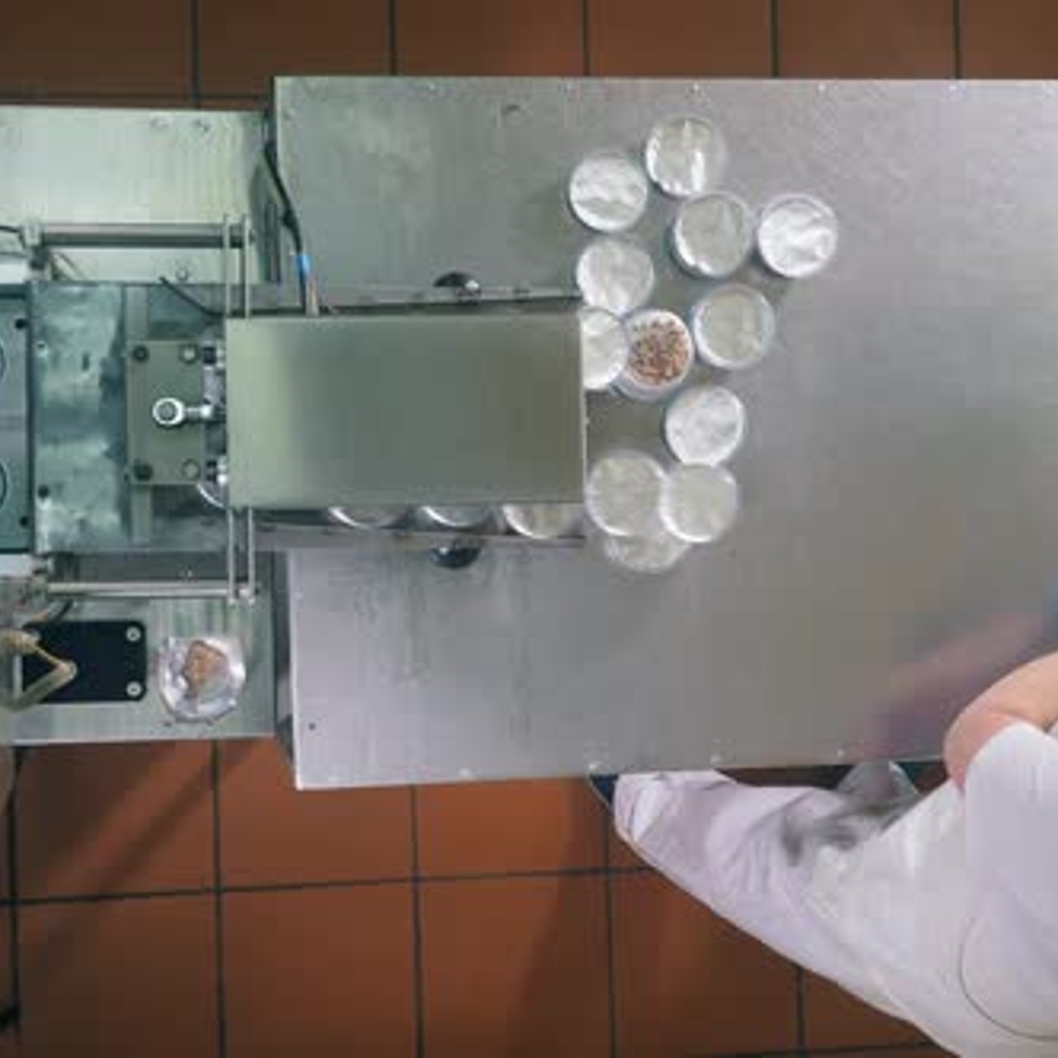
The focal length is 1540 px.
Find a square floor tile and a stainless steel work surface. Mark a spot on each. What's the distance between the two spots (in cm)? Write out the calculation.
Square floor tile: at (116, 820), depth ~ 243.3 cm
Stainless steel work surface: at (826, 470), depth ~ 177.6 cm
Gap in the image plane ~ 114.3 cm
Depth gap = 243.3 - 177.6 = 65.7 cm
Total distance = sqrt(gap in the image plane**2 + depth gap**2) = sqrt(114.3**2 + 65.7**2) = 131.8 cm
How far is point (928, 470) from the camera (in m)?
1.796
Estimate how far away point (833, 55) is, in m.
2.628
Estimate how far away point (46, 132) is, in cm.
189.6
